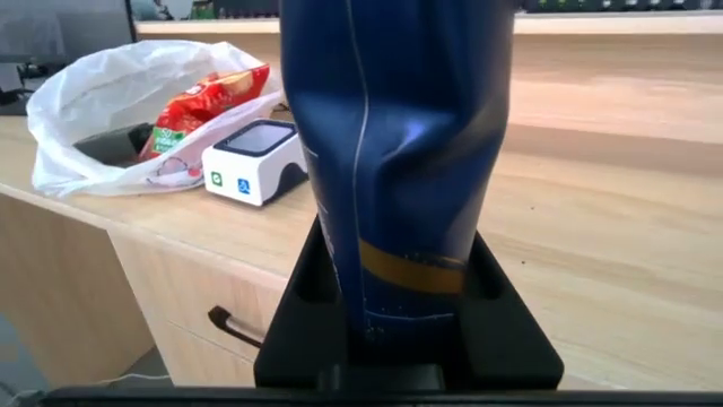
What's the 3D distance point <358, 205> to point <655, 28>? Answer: approx 54.0 cm
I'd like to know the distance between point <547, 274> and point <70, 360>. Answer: Roughly 141.9 cm.
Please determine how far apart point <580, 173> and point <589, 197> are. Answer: Roughly 5.5 cm in a straight line.
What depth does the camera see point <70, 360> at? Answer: Depth: 114.9 cm.
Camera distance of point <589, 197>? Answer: Point <589, 197> sits about 41.1 cm away.
